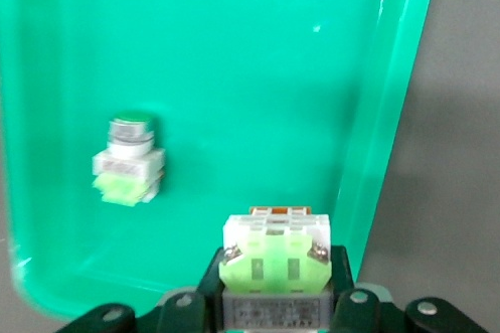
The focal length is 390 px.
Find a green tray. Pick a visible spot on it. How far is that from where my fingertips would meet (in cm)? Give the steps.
Where the fingertips would meet: pixel (282, 285), depth ≈ 16.4 cm
Green tray: pixel (256, 20), depth ≈ 26.8 cm
Forward = object depth - fingertip depth = 26.8 - 16.4 = 10.4 cm
Right of the fingertips ≈ -2.5 cm
Down from the fingertips ≈ -14.3 cm
Total distance = √(forward² + right² + down²) = √(10.4² + (-2.5)² + (-14.3)²) = 17.9 cm
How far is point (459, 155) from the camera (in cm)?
28.5
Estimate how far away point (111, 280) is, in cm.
34.6
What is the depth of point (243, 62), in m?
0.278
